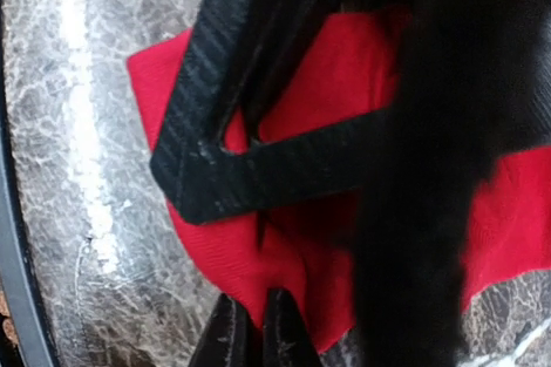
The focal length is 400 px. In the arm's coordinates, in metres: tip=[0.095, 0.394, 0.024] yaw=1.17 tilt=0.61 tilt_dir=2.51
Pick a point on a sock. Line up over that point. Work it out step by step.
Sock: at (286, 239)
Going straight down, the gripper lands at: (247, 291)
Offset right in the image ~ 0.007 m
Offset up in the image ~ 0.015 m
Image right, in the arm's axes = (cos(yaw), sin(yaw)) = (cos(1.17), sin(1.17)) = (0.390, 0.921)
Image up, in the arm's axes = (-sin(yaw), cos(yaw)) = (-0.921, 0.390)
Move = offset right * image right + offset up * image up = 0.007 * (0.390, 0.921) + 0.015 * (-0.921, 0.390) = (-0.011, 0.012) m
Target = tip + move = (0.095, 0.394) + (-0.011, 0.012) = (0.084, 0.406) m
Length of the move = sqrt((-0.011)**2 + 0.012**2) = 0.016 m
Lined up already (within 0.02 m)? 0.016 < 0.02, so yes
